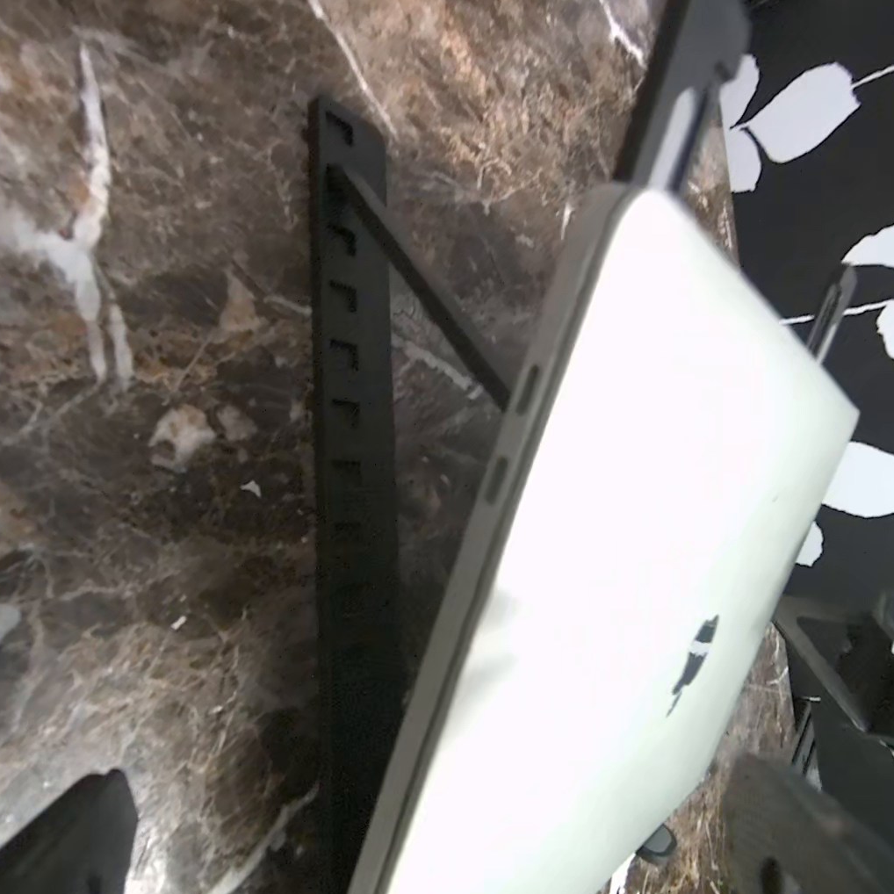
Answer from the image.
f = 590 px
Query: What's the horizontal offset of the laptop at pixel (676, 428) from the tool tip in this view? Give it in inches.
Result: 2.2 in to the right
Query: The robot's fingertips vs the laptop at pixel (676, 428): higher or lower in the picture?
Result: lower
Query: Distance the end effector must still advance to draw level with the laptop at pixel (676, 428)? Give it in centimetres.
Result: 5.2 cm
